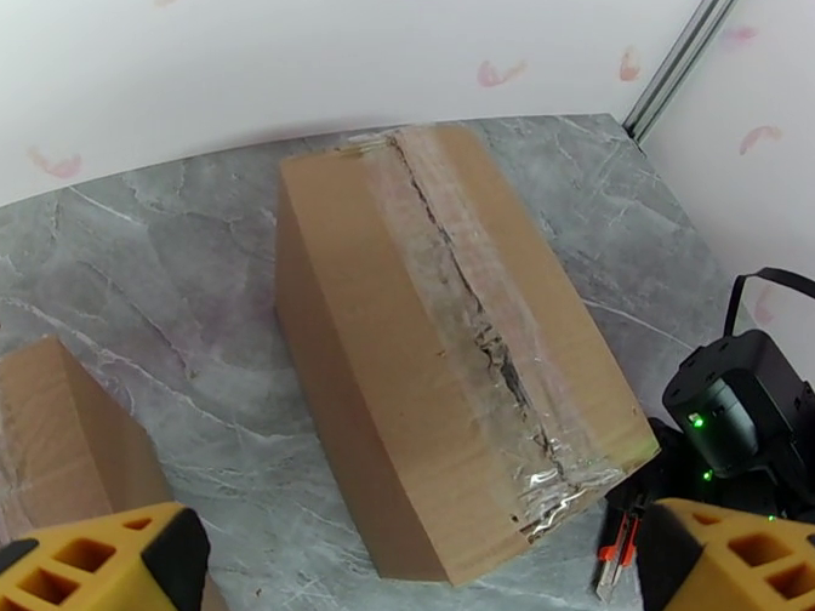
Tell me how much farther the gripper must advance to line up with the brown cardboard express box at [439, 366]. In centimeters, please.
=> Around 12.7cm to go.
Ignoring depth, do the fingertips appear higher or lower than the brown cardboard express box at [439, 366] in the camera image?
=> In the camera image, the fingertips appear lower than the brown cardboard express box at [439, 366].
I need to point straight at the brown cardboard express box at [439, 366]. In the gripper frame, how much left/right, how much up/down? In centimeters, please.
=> You'd move 0.4cm to the right and 5.1cm down.
